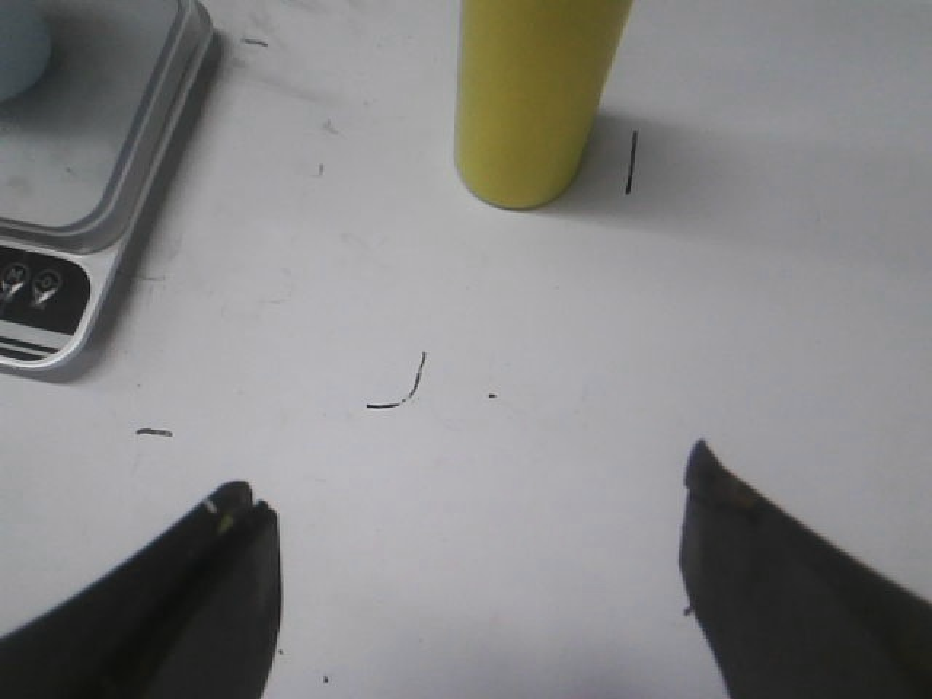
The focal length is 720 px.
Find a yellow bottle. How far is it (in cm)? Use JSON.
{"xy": [535, 57], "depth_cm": 25.5}
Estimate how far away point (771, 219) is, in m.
0.36
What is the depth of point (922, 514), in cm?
30.9
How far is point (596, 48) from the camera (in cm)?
25.9
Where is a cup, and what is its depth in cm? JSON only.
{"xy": [24, 32], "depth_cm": 30.2}
